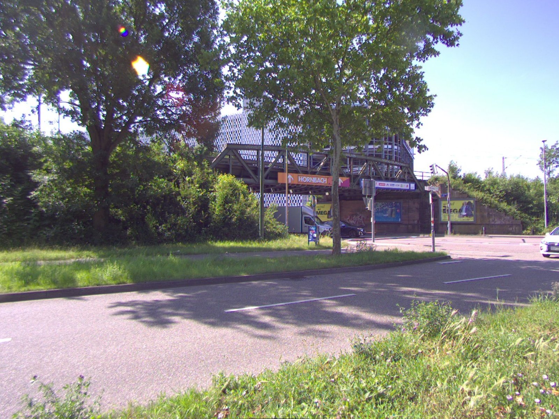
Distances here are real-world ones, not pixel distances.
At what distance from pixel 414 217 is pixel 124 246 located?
120 feet

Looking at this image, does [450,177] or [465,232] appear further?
[450,177]

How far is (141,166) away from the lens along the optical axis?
50.3 feet

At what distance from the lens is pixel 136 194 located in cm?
1947

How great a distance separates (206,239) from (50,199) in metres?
8.32

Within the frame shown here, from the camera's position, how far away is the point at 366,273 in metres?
10.4

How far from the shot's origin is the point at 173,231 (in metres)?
20.1

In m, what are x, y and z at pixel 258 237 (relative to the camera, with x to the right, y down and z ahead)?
(-1.36, 1.73, 21.59)

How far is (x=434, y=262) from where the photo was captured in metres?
13.0

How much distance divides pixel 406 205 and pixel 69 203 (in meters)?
38.7

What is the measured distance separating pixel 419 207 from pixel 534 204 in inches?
505

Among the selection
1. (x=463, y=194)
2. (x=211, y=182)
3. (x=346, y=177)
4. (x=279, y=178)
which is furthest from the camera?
(x=463, y=194)

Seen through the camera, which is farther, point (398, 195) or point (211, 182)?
point (398, 195)

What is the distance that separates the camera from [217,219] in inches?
852

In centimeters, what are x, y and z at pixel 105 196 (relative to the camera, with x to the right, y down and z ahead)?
(-884, -64, 1738)

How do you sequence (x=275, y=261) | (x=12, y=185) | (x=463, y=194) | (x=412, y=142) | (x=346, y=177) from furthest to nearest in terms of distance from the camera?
(x=463, y=194), (x=346, y=177), (x=12, y=185), (x=412, y=142), (x=275, y=261)

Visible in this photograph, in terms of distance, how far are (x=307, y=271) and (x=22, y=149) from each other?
19.5 metres

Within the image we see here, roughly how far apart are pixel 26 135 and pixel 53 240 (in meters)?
8.72

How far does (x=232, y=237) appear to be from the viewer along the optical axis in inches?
860

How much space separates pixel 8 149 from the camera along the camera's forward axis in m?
20.4

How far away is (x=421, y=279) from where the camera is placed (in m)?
8.97

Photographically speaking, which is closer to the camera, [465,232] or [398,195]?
[465,232]

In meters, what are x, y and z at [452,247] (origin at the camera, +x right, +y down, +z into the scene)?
(10.32, 2.16, 20.65)
